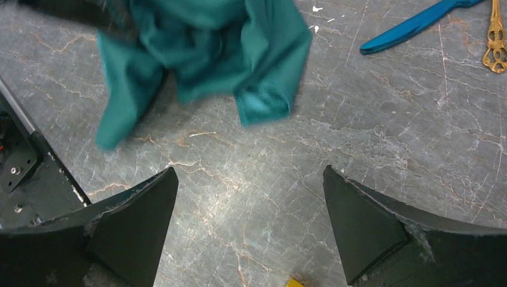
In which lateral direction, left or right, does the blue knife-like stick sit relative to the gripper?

right

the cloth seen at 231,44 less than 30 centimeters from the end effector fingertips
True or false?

true

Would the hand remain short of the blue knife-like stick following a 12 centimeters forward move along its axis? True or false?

true

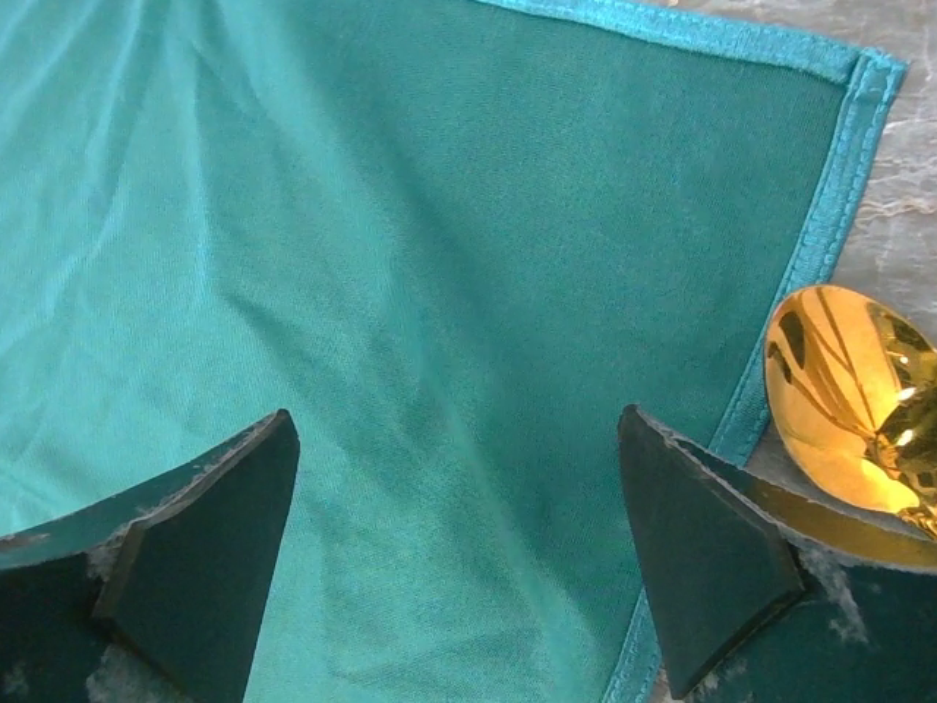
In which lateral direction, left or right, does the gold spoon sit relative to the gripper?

right

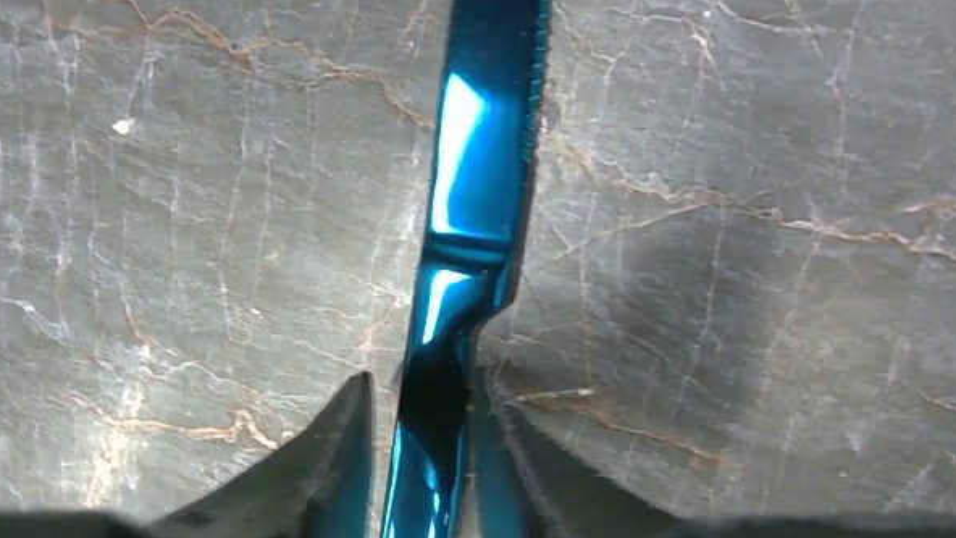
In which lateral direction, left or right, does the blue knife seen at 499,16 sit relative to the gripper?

right

